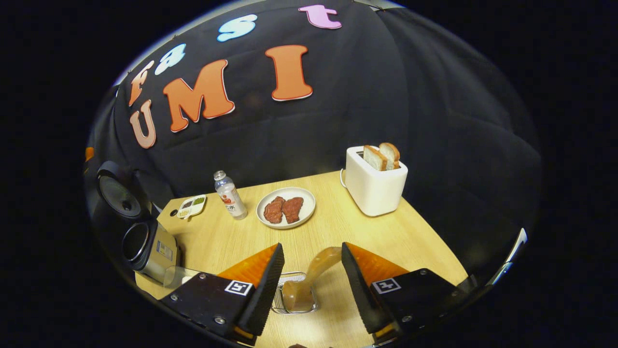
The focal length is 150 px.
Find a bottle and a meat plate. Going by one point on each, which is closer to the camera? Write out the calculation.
Bottle: pixel (224, 184), depth ~ 41.4 cm
Meat plate: pixel (288, 192), depth ~ 56.1 cm
Compare the depths: 41.4 < 56.1
Answer: bottle
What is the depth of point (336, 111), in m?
0.574
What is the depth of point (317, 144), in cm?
64.5
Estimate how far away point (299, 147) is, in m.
0.640
